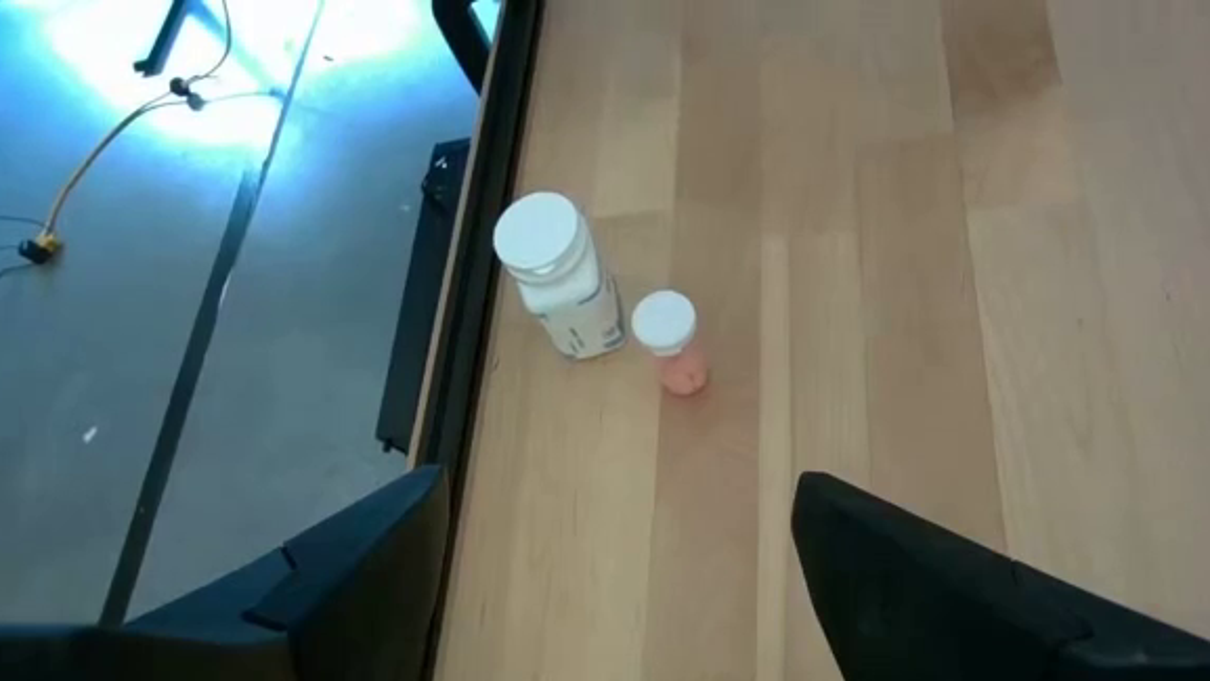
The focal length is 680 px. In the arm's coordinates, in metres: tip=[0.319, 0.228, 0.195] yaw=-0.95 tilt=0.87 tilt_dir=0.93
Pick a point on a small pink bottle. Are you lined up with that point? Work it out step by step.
Small pink bottle: pixel (665, 313)
Spot straight below the gripper: (755, 635)
Gap right in the image ≈ -0.014 m
Gap up in the image ≈ 0.121 m
Image right, in the arm's axes = (cos(yaw), sin(yaw)) = (cos(-0.95), sin(-0.95)) = (0.582, -0.813)
Image up, in the arm's axes = (-sin(yaw), cos(yaw)) = (0.813, 0.582)
Move = gap right * image right + gap up * image up = -0.014 * (0.582, -0.813) + 0.121 * (0.813, 0.582) = (0.090, 0.082) m
Goal = tip + move = (0.319, 0.228) + (0.090, 0.082) = (0.409, 0.310) m
Distance to move = sqrt(0.090^2 + 0.082^2) = 0.122 m
Lined up (within 0.02 m)? 0.122 >= 0.02, so no
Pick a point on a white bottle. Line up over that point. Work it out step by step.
White bottle: pixel (544, 239)
Spot straight below the gripper: (755, 635)
Gap right in the image ≈ -0.060 m
Gap up in the image ≈ 0.152 m
Image right, in the arm's axes = (cos(yaw), sin(yaw)) = (cos(-0.95), sin(-0.95)) = (0.582, -0.813)
Image up, in the arm's axes = (-sin(yaw), cos(yaw)) = (0.813, 0.582)
Move = gap right * image right + gap up * image up = -0.060 * (0.582, -0.813) + 0.152 * (0.813, 0.582) = (0.089, 0.137) m
Goal = tip + move = (0.319, 0.228) + (0.089, 0.137) = (0.408, 0.365) m
Distance to move = sqrt(0.089^2 + 0.137^2) = 0.163 m
Lined up before moving (within 0.02 m)? 0.163 >= 0.02, so no
